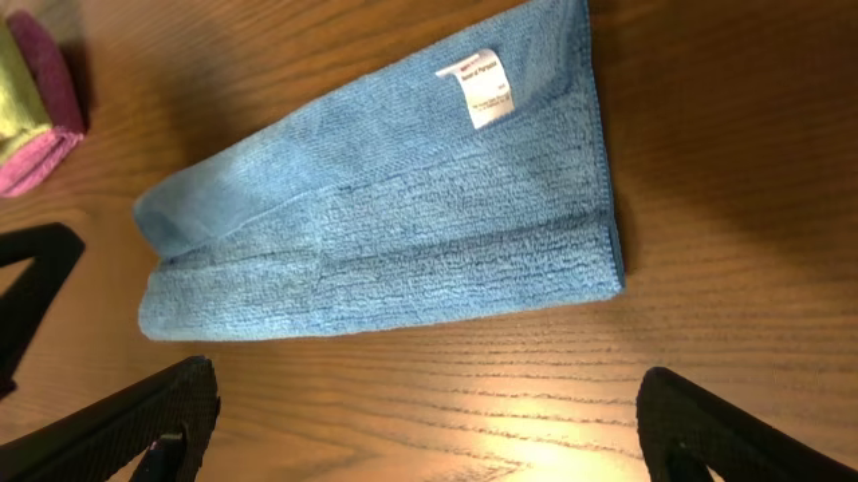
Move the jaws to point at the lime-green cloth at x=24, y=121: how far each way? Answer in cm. 31.9 centimetres left, 1.4 centimetres up
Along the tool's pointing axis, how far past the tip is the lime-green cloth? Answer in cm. 27.5 centimetres
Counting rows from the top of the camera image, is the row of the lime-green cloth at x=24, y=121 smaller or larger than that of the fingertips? smaller
